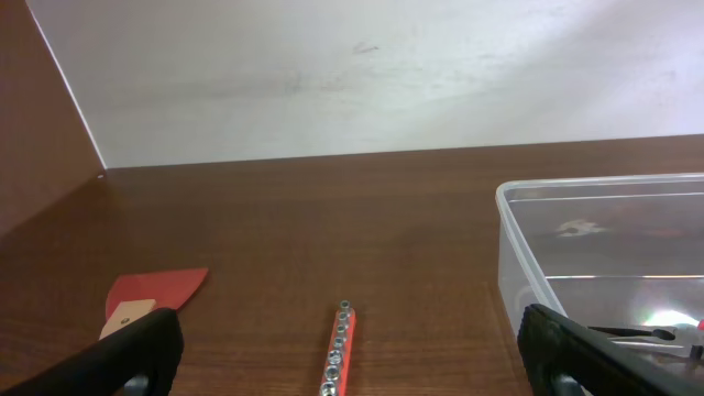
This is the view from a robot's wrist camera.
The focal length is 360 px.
**Operator check: the container located at <602, 242> left or right of TCP?**
Right.

